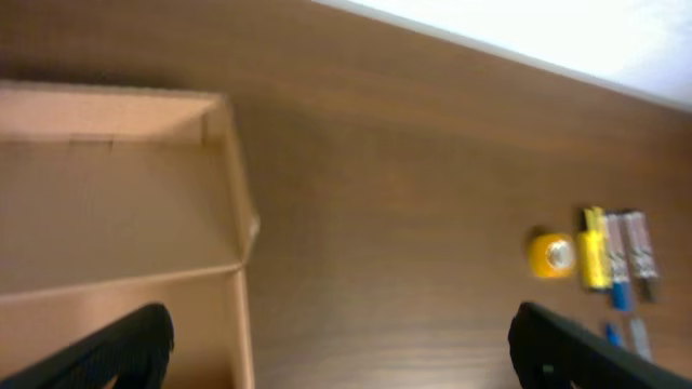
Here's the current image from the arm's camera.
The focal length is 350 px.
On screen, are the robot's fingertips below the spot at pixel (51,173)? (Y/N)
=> Y.
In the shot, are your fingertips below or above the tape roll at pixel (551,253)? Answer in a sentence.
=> The fingertips appear below the tape roll at pixel (551,253) in the shot.
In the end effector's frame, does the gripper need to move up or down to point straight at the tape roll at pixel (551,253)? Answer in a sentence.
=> In the gripper frame, the vertical direction toward the tape roll at pixel (551,253) is down.
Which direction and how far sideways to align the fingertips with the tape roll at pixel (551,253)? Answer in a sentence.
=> The side offset from the fingertips to the tape roll at pixel (551,253) works out to 26.0 cm to the right.
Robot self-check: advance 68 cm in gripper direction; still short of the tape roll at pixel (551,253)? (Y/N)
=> N
